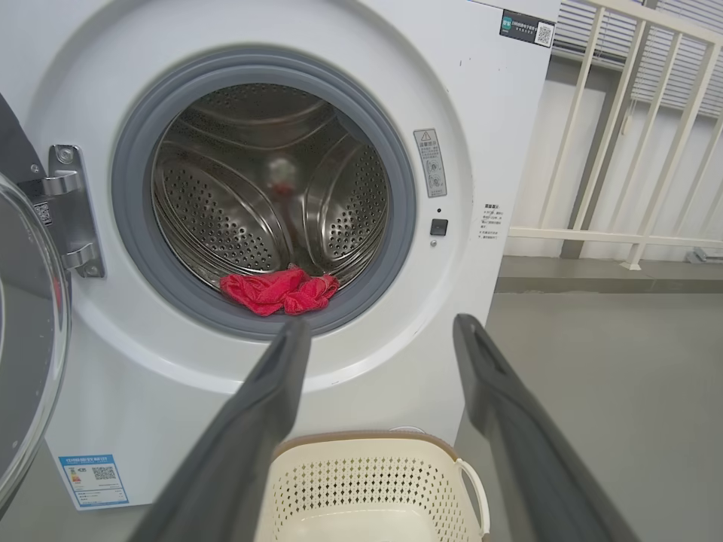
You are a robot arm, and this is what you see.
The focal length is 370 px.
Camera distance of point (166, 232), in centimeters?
47.5
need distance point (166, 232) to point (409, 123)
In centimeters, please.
32.3
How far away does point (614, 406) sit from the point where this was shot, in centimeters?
85.7
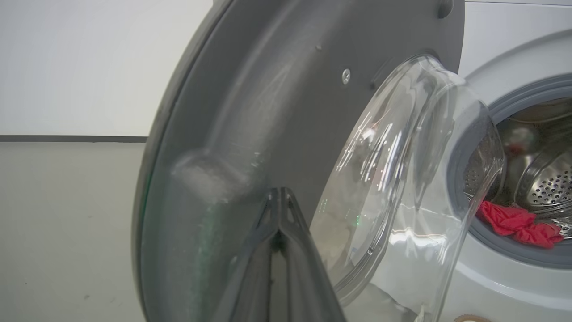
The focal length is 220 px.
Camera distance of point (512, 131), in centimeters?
60.5
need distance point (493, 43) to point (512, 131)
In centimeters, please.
44.2
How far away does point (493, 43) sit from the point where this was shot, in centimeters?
32.4
